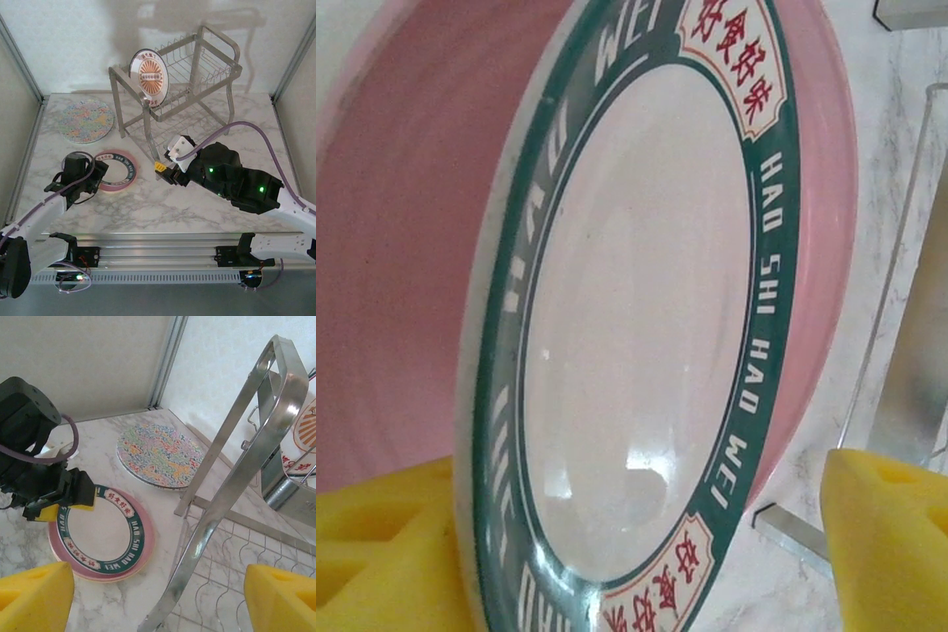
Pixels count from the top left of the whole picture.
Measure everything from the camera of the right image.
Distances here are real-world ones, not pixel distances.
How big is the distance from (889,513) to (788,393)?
148 millimetres

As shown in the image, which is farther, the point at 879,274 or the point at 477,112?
the point at 879,274

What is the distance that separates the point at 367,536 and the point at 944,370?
0.745 ft

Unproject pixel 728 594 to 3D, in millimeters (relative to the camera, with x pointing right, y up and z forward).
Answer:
(54, -156, 284)

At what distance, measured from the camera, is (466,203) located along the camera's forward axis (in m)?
0.132

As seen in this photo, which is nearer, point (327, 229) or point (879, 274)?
point (327, 229)

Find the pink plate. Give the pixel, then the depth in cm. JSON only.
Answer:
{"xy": [379, 263], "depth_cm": 12.4}

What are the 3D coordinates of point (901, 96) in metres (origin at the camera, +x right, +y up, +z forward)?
(0.141, 0.115, 0.258)

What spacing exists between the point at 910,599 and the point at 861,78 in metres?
0.235

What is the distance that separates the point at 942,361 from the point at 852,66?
0.138 m

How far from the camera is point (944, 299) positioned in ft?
0.716

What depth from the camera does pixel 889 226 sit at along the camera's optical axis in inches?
11.43

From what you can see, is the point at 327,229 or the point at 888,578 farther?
the point at 327,229

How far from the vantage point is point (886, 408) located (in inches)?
9.47

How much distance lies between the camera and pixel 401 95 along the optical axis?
0.384ft

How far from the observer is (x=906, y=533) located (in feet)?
0.202

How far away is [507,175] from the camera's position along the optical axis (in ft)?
0.188

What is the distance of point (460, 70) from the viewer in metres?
0.123
